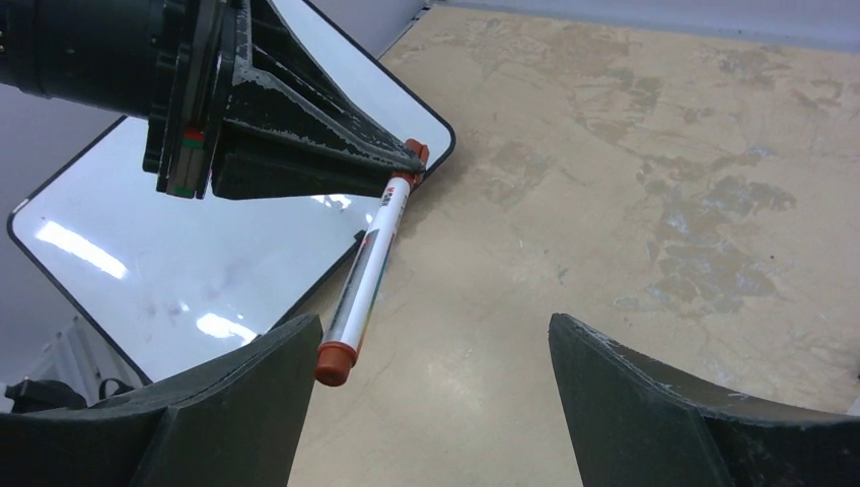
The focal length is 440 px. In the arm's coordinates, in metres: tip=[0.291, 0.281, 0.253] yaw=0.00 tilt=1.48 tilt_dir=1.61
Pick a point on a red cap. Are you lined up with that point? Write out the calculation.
Red cap: at (336, 354)
Spot straight below the gripper: (550, 466)
Offset right in the image ≈ -0.013 m
Offset up in the image ≈ -0.022 m, ignoring height (the point only appears above the landing spot because of the viewpoint)
Image right, in the arm's axes = (cos(yaw), sin(yaw)) = (cos(0.00), sin(0.00)) = (1.000, 0.000)
Image up, in the arm's axes = (-sin(yaw), cos(yaw)) = (0.000, 1.000)
Move = offset right × image right + offset up × image up = -0.013 × (1.000, 0.000) + (-0.022) × (0.000, 1.000) = (-0.013, -0.022) m
Target = tip + move = (0.291, 0.281) + (-0.013, -0.022) = (0.278, 0.259) m
Length of the move = √((-0.013)² + (-0.022)²) = 0.026 m
Lined up (within 0.02 m)? 0.026 ≥ 0.02, so no
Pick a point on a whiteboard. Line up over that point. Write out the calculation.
Whiteboard: at (184, 273)
Spot straight below the gripper: (550, 466)
Offset right in the image ≈ -0.336 m
Offset up in the image ≈ 0.194 m
Image right, in the arm's axes = (cos(yaw), sin(yaw)) = (cos(0.00), sin(0.00)) = (1.000, 0.000)
Image up, in the arm's axes = (-sin(yaw), cos(yaw)) = (0.000, 1.000)
Move = offset right × image right + offset up × image up = -0.336 × (1.000, 0.000) + 0.194 × (0.000, 1.000) = (-0.336, 0.194) m
Target = tip + move = (0.291, 0.281) + (-0.336, 0.194) = (-0.045, 0.475) m
Length of the move = √((-0.336)² + 0.194²) = 0.388 m
Lined up to begin with (within 0.02 m)? 0.388 ≥ 0.02, so no
